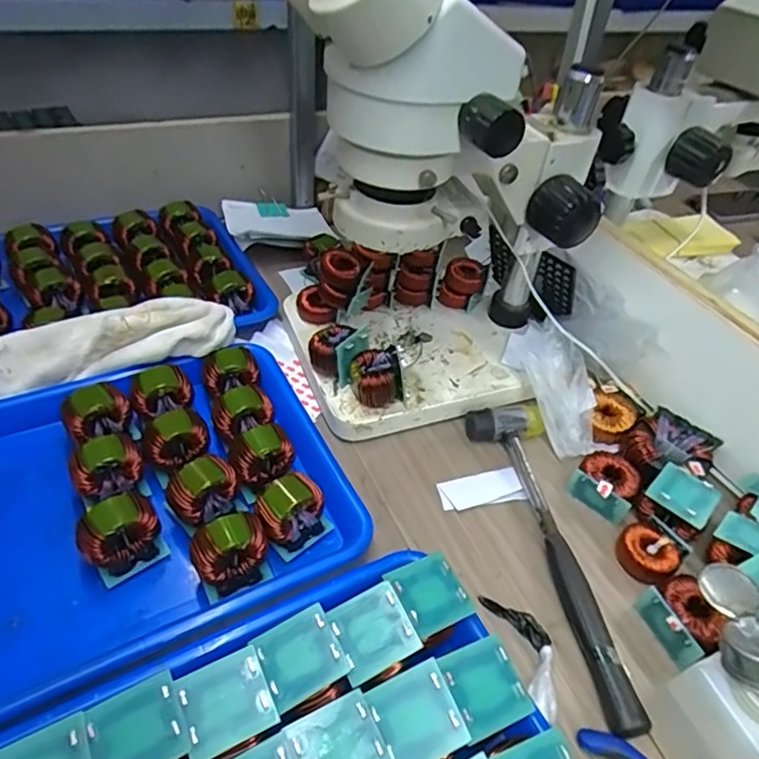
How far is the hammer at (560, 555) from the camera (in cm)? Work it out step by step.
Edge pixels: (499, 407), (619, 737)
Actual size across the view ~ 26.9 cm
Apparent size = sqrt((619 - 499)**2 + (737 - 407)**2) = 351 px
Focal length ~ 570 px
Distance = focal length * actual size / apparent size = 570 * 26.9 / 351 = 43.7 cm
